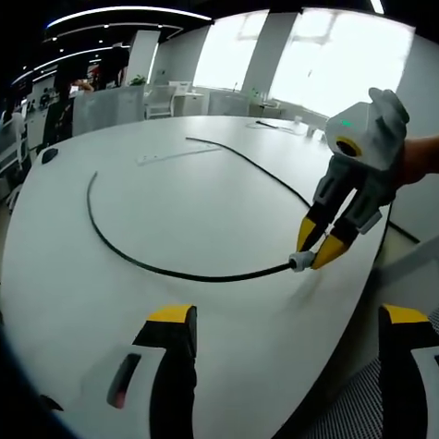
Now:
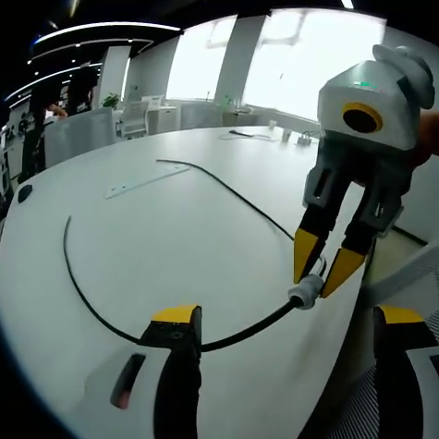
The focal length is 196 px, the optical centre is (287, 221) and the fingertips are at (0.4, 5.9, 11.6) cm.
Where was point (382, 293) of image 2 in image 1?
[392, 274]
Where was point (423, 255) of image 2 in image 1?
[431, 242]
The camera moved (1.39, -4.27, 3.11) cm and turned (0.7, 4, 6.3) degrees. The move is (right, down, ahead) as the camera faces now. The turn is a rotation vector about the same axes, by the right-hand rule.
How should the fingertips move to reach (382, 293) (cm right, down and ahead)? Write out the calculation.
Match in image 1: (392, 274)
Lens distortion: too large to triangulate
Depth ≈ 30.1 cm
Right of the camera ≈ 16.8 cm
Down from the camera ≈ 12.7 cm
From the fingertips = (right, down, depth) - fingertips = (16.8, 12.7, 30.1) - (0.4, 5.9, 11.6) = (16.4, 6.8, 18.5) cm
Between the fingers? no
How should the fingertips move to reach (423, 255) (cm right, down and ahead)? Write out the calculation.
Match in image 1: (431, 242)
Lens distortion: too large to triangulate
Depth ≈ 25.3 cm
Right of the camera ≈ 21.7 cm
Down from the camera ≈ 5.4 cm
From the fingertips = (right, down, depth) - fingertips = (21.7, 5.4, 25.3) - (0.4, 5.9, 11.6) = (21.3, -0.5, 13.7) cm
Between the fingers? no
